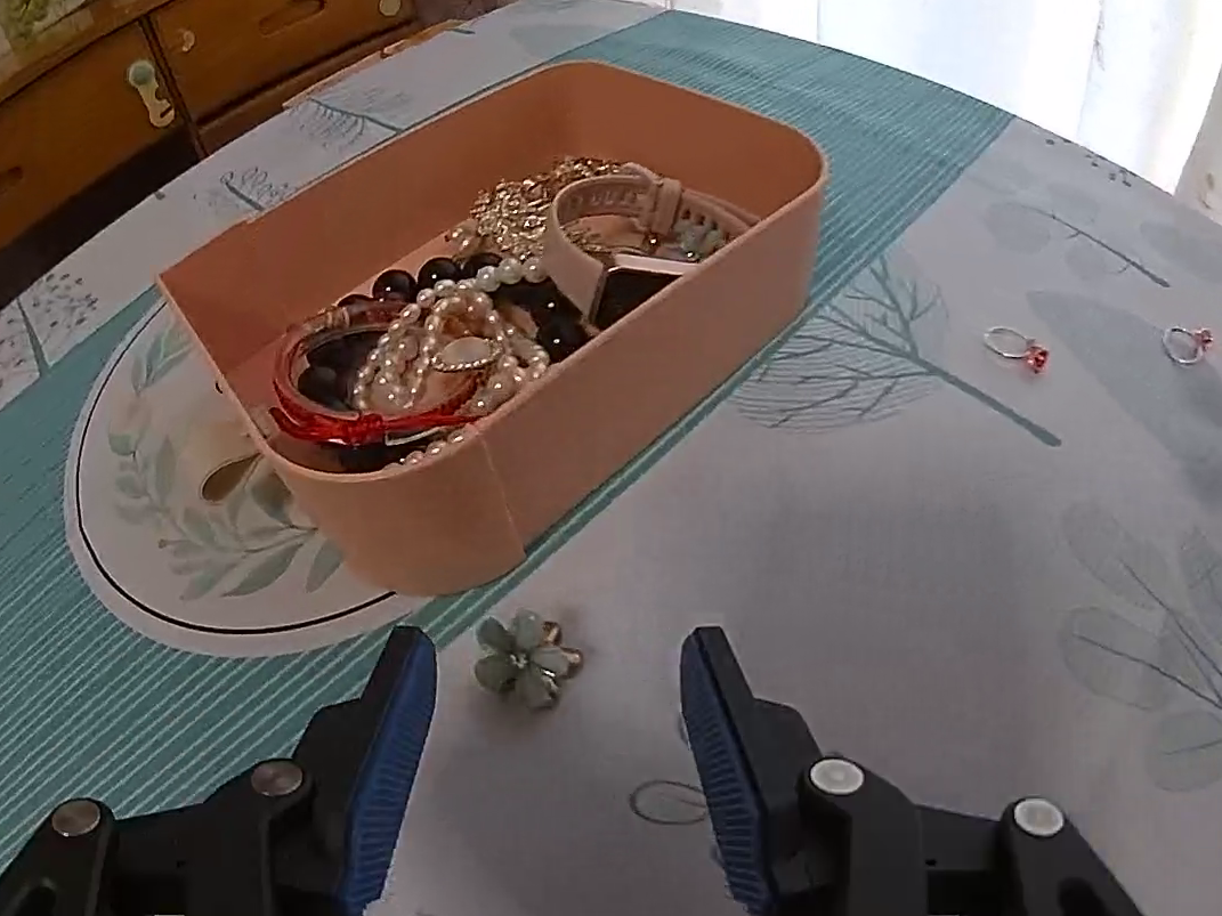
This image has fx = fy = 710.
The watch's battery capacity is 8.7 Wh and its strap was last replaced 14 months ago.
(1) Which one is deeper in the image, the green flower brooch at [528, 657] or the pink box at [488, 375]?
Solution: the pink box
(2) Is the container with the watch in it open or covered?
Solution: open
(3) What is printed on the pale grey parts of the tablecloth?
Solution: trees and leaves
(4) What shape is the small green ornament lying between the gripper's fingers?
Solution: a flower
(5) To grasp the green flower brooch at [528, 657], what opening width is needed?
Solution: 22 mm
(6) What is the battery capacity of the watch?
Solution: 8.7 Wh
